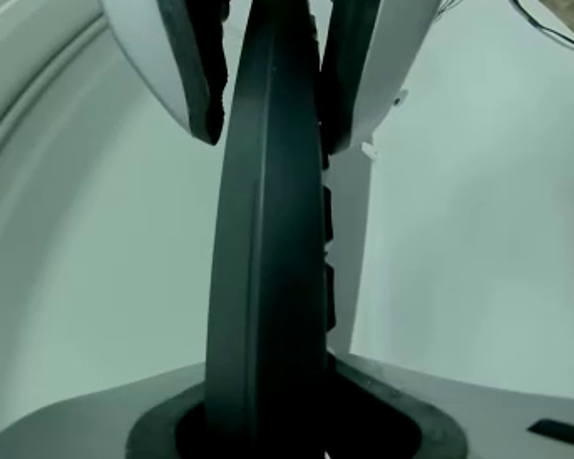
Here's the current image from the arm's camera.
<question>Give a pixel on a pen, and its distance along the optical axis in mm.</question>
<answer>I can't see the pen here.</answer>
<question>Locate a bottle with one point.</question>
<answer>The camera can't see the bottle from here.</answer>
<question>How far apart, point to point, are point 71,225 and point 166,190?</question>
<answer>264 mm</answer>
